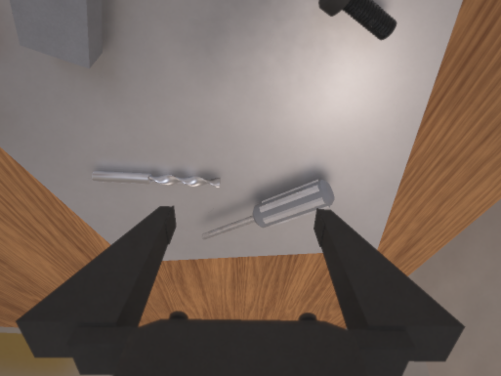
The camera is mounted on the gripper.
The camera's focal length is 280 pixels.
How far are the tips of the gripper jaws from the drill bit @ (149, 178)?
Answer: About 4.3in
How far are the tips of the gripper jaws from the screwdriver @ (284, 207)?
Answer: About 3.3in
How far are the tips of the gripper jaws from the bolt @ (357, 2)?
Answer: About 4.3in
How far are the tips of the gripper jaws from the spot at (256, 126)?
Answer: About 2.7in
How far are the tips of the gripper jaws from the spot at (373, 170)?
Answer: About 4.8in
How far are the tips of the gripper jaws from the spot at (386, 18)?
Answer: About 4.4in
